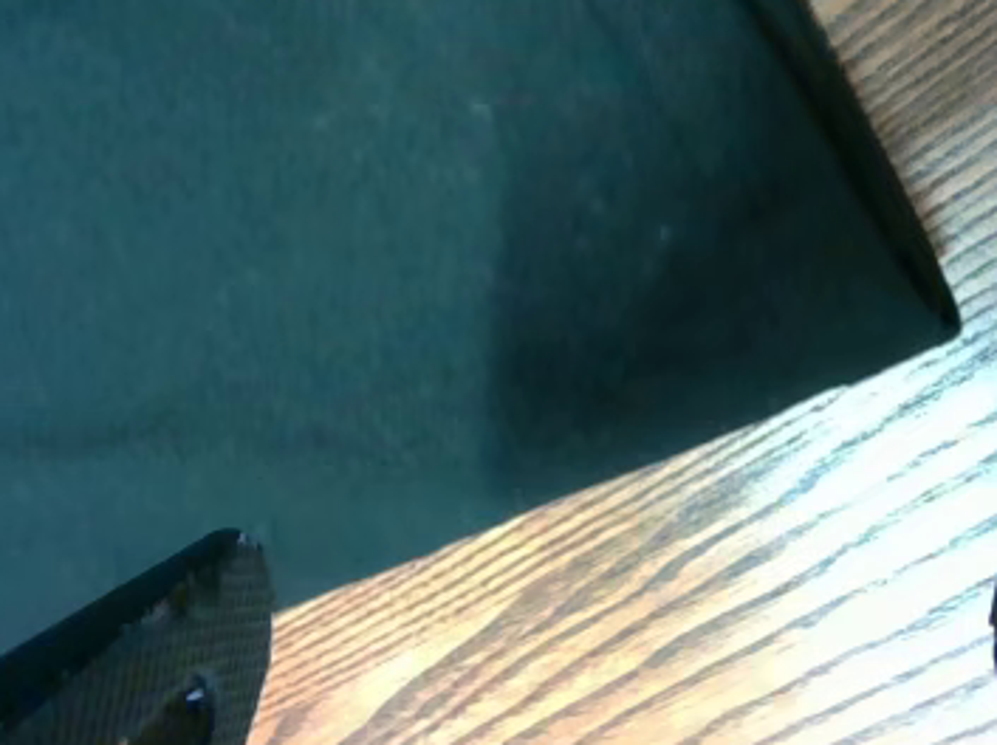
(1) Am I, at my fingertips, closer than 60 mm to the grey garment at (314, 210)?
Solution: no
